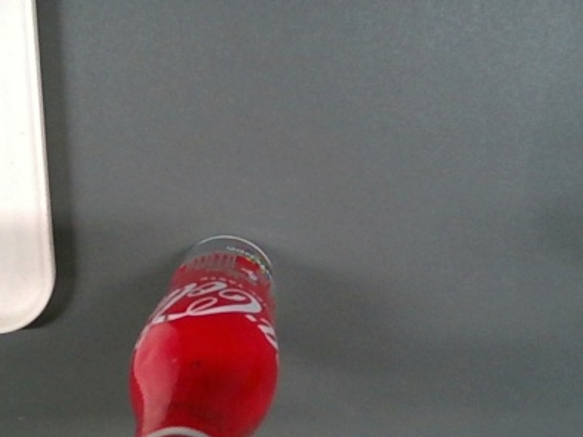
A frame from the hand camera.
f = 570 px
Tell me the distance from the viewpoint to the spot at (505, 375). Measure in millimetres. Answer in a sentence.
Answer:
Relative to the camera, the spot at (505, 375) sits at a depth of 322 mm.
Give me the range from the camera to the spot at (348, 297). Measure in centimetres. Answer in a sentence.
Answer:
The spot at (348, 297) is at a depth of 30.8 cm.
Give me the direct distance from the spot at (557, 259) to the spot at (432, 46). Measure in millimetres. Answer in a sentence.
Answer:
The estimated distance from the spot at (432, 46) to the spot at (557, 259) is 130 mm.
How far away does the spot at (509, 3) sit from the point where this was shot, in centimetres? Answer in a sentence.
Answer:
The spot at (509, 3) is at a depth of 28.6 cm.
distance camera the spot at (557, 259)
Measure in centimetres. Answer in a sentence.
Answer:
The camera sees the spot at (557, 259) at a depth of 31.1 cm.
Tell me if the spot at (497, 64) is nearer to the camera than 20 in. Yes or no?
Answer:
yes
